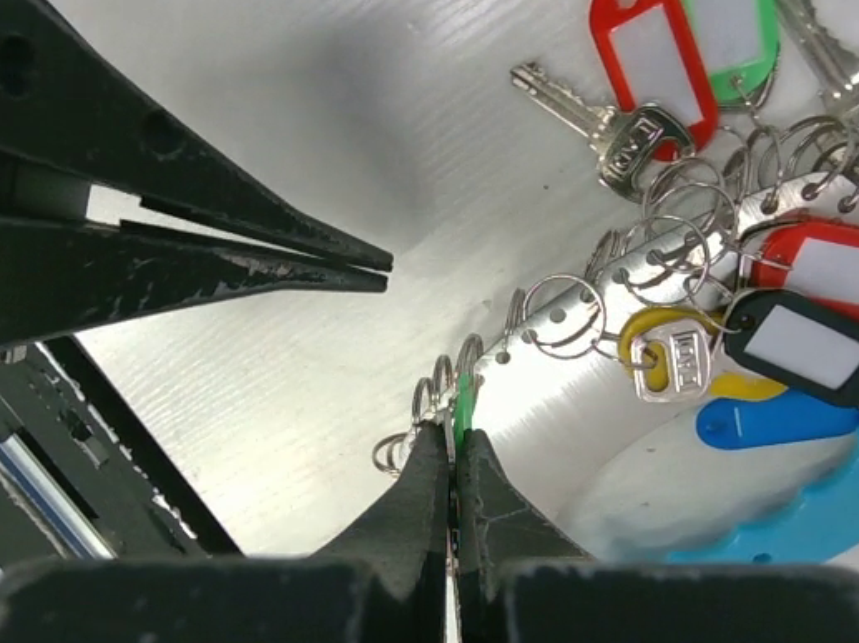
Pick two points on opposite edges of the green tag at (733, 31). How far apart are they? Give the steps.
Real size ≈ 1.9 cm
Endpoints: (696, 36), (776, 26)
Size in pixels = √((776 − 696)² + (36 − 26)²) = 81 px
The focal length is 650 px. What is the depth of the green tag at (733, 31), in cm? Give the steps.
Depth = focal length × real size / size in pixels = 650 × 1.9 / 81 = 15.2 cm
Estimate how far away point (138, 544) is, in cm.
28.1
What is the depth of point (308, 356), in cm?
22.5
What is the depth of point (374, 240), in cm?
20.2
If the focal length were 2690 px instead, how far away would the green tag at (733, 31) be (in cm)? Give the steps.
Depth = focal length × real size / size in pixels = 2690 × 1.9 / 81 = 63.1 cm
